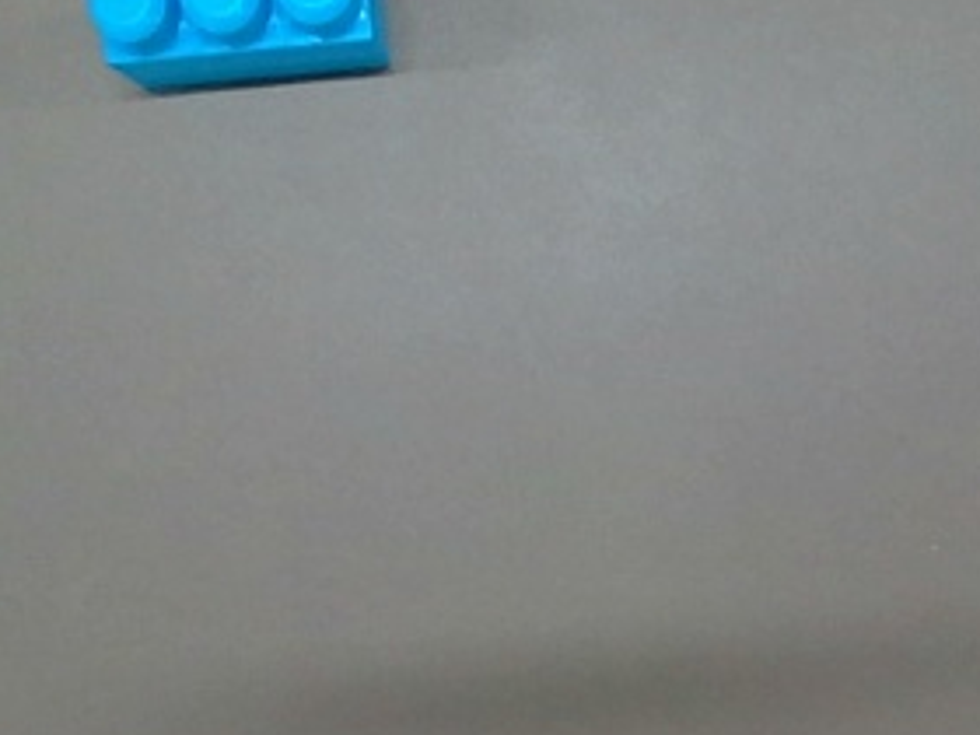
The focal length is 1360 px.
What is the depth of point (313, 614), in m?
0.528
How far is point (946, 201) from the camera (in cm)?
50.2
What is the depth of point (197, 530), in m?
0.524
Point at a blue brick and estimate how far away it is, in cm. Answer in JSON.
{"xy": [225, 19], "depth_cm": 45.4}
